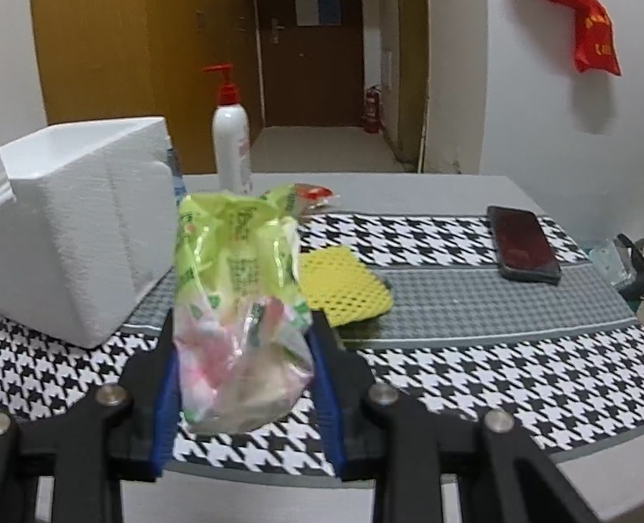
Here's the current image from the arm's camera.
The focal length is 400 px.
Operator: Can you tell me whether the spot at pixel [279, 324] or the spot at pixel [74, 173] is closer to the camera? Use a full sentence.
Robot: Out of the spot at pixel [279, 324] and the spot at pixel [74, 173], closest to the camera is the spot at pixel [279, 324].
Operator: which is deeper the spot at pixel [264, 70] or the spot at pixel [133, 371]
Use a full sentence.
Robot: Between the spot at pixel [264, 70] and the spot at pixel [133, 371], the one lying at greater depth is the spot at pixel [264, 70].
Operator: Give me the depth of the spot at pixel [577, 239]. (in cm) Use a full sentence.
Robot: The spot at pixel [577, 239] appears at a camera distance of 154.9 cm.
